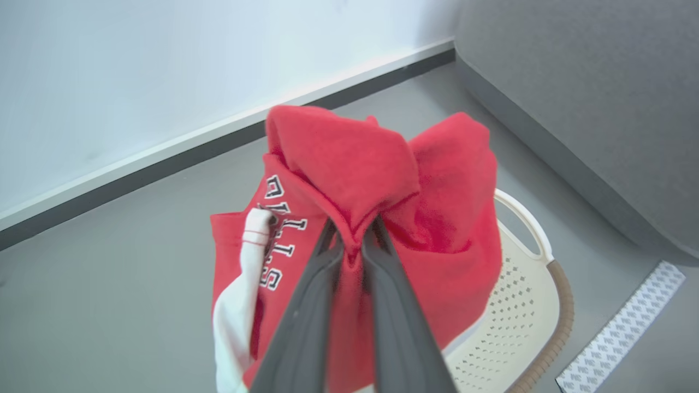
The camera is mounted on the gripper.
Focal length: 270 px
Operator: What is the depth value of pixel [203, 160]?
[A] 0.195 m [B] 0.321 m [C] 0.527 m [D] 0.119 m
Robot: C
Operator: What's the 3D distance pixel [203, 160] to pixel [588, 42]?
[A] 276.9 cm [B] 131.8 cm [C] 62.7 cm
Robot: C
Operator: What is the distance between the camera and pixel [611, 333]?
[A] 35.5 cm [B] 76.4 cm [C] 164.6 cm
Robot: A
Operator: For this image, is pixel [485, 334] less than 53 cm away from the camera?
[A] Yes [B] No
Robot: A
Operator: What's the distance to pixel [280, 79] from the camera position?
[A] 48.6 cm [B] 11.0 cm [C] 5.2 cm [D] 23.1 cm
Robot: A
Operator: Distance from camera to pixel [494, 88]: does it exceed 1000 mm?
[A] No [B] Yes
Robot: A
